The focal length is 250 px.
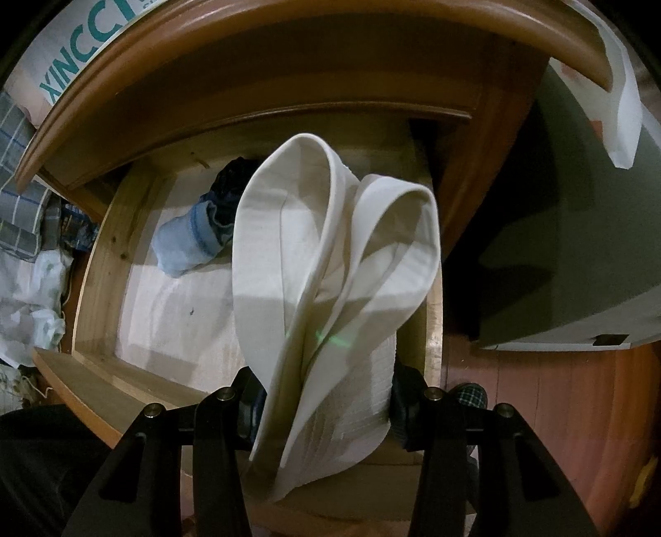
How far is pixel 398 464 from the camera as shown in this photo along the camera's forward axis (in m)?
0.111

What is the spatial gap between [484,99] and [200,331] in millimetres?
285

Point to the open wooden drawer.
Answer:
[103, 264]

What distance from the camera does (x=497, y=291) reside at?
293 mm

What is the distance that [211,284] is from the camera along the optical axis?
0.241m

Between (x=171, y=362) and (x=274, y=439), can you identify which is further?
(x=171, y=362)

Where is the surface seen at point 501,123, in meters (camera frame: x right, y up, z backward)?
(0.090, 0.082, -0.091)

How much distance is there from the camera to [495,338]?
28.3cm

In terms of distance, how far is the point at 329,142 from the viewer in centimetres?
25.7

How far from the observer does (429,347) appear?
130 mm

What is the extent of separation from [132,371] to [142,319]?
2.65 inches

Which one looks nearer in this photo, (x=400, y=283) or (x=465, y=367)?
(x=400, y=283)

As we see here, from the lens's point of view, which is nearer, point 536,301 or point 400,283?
point 400,283

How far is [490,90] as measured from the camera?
7.5cm

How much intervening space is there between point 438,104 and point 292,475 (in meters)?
0.177

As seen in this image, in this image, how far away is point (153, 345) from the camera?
0.750 ft

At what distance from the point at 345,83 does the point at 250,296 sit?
104mm

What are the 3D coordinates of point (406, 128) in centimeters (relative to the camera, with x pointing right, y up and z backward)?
(7.1, 13.8, -19.5)

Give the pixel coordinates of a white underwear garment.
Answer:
(331, 264)
